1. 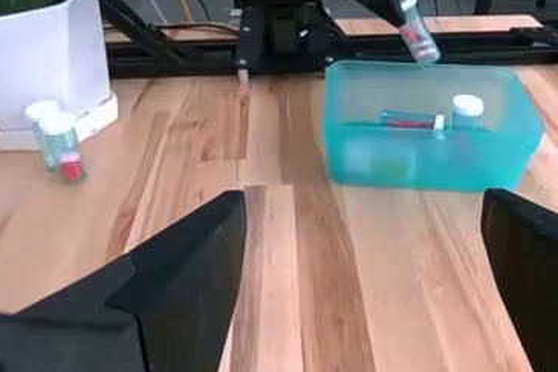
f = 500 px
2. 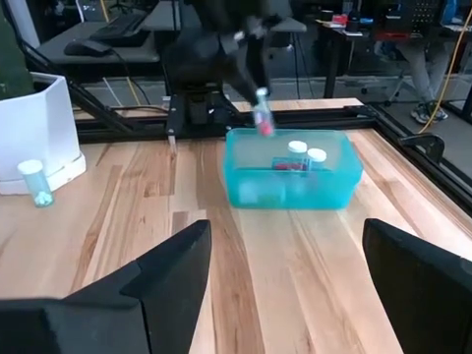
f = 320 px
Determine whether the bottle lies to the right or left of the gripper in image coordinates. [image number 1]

right

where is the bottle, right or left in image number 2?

left

